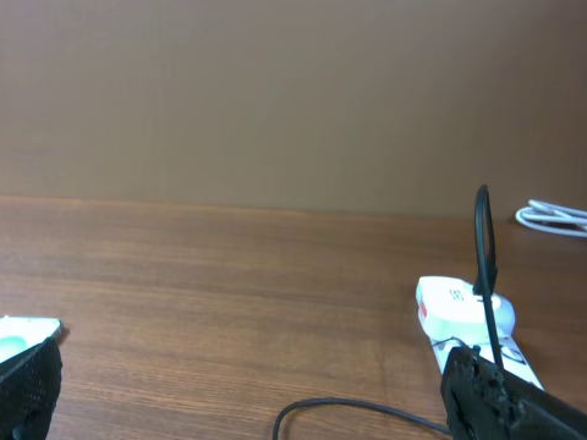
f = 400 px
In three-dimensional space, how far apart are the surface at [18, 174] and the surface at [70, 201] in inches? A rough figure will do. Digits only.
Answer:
4
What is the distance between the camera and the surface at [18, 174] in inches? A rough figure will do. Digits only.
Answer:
25
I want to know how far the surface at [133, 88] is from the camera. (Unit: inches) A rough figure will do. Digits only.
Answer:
23
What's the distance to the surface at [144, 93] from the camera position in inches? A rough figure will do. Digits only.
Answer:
23
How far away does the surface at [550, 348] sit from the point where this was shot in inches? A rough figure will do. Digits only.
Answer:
15
